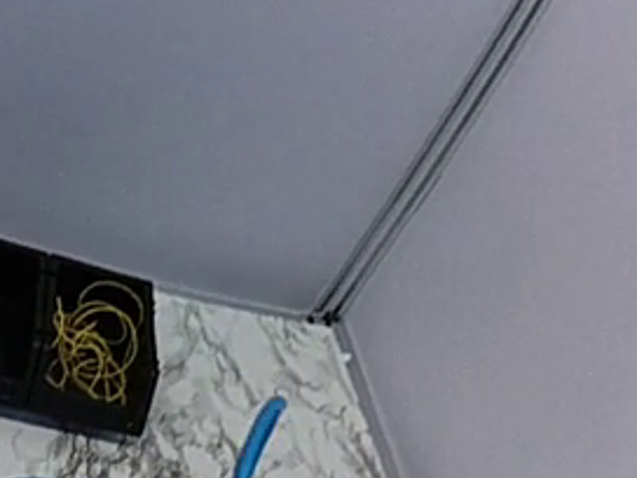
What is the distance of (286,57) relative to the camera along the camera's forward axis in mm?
928

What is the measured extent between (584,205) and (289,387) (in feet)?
1.36

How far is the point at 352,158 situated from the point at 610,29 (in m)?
0.37

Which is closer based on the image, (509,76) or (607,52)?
(607,52)

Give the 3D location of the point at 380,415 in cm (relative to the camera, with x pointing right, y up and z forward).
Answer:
(8.2, -22.9, 103.1)

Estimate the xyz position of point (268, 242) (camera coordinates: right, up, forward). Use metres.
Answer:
(-0.069, -0.005, 1.104)

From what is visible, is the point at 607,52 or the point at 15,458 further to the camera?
the point at 607,52

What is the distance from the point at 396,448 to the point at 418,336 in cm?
14.5

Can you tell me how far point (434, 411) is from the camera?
3.149 feet

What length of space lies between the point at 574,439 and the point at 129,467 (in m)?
0.44

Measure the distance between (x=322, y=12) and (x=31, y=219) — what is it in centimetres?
44.4

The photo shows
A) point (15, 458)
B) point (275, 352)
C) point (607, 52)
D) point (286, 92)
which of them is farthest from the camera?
point (275, 352)

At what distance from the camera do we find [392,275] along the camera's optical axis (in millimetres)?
1103

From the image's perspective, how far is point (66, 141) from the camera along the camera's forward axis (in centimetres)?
92.0

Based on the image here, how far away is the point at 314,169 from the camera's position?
104.7 cm

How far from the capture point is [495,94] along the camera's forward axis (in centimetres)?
100.1

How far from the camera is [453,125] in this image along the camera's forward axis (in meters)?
1.04

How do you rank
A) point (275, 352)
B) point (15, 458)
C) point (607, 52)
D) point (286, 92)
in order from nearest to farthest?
1. point (15, 458)
2. point (607, 52)
3. point (286, 92)
4. point (275, 352)

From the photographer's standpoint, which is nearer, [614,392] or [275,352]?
[614,392]

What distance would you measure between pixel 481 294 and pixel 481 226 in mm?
86

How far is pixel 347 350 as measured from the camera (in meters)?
1.12

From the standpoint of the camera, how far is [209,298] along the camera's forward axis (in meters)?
1.13

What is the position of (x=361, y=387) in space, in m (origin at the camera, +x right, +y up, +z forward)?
(0.059, -0.198, 1.070)
